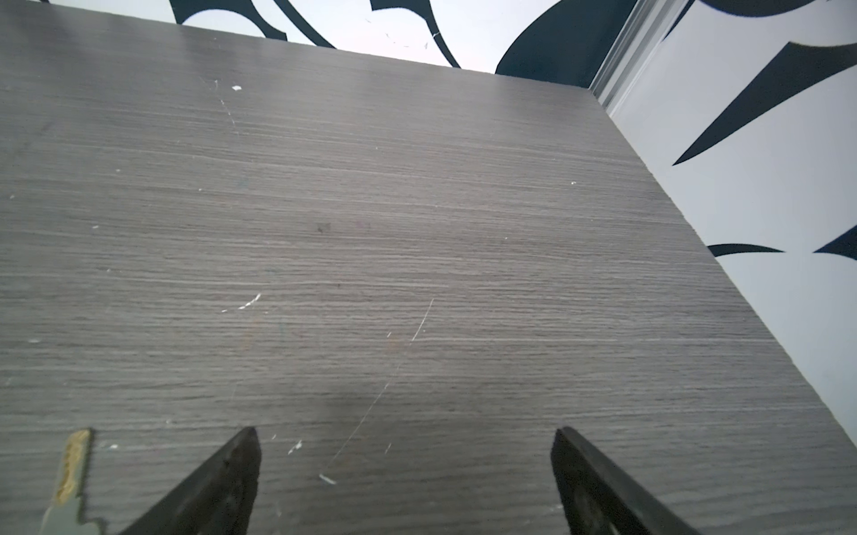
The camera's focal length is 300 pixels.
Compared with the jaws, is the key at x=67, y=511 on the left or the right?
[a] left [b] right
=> [a] left
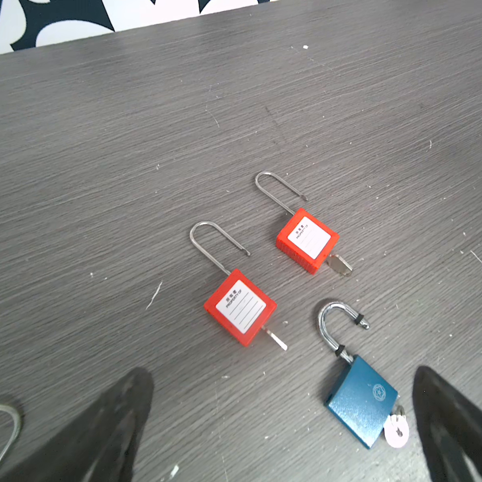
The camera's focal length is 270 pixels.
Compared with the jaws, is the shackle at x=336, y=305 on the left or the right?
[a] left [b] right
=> [b] right
